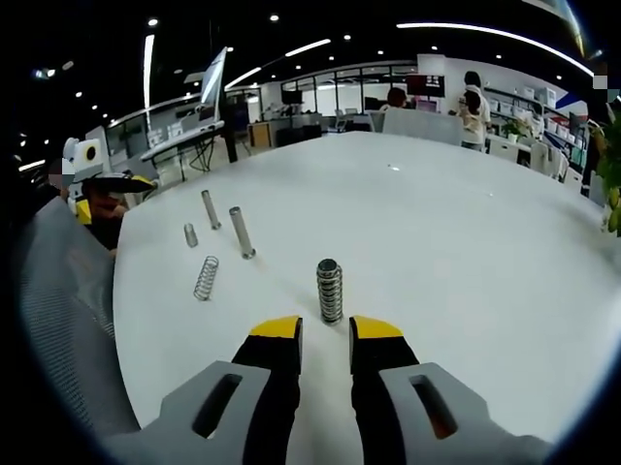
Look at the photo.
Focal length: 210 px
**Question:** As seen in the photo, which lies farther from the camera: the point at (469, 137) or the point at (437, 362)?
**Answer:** point at (469, 137)

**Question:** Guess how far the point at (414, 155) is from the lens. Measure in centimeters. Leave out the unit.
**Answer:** 56.8

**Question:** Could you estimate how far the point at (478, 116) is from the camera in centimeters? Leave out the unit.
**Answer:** 144.4

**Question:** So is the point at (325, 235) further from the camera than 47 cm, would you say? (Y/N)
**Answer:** N.

